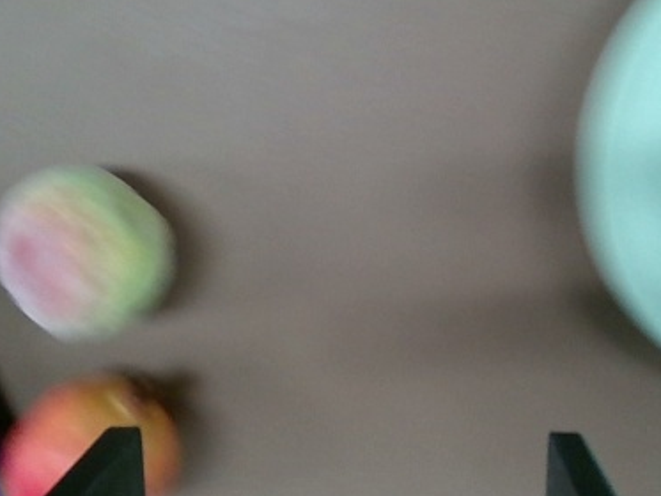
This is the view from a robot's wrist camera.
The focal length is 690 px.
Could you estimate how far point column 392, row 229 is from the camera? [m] I'd say 0.345 m.
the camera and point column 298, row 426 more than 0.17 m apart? Yep.
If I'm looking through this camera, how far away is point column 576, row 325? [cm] Point column 576, row 325 sits about 33.6 cm away.
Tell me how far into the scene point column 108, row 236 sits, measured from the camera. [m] Maybe 0.318 m.
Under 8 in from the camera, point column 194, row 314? Nope.
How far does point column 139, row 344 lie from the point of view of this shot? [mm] Depth: 390 mm.
